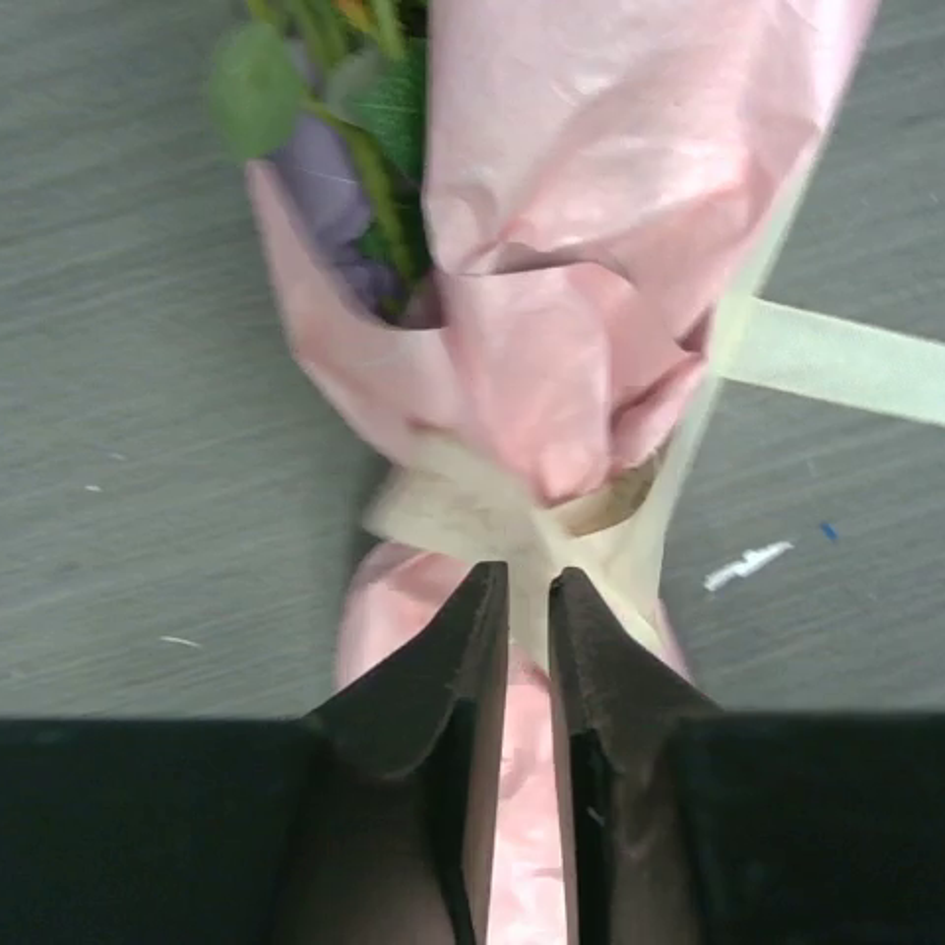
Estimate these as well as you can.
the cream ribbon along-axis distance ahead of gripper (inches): 1.8
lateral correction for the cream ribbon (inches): left by 0.7
